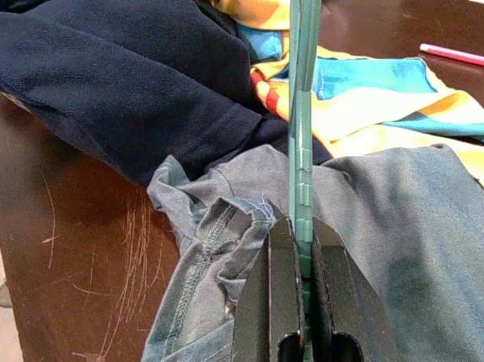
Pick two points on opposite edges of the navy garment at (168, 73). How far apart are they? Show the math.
Real size: about 14.8 cm
Endpoints: (34, 113), (246, 50)
Size in the image = sqrt((246 - 34)^2 + (113 - 50)^2) = 221 px
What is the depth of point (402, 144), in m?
0.259
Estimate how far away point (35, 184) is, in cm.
27.4
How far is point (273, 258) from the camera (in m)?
0.083
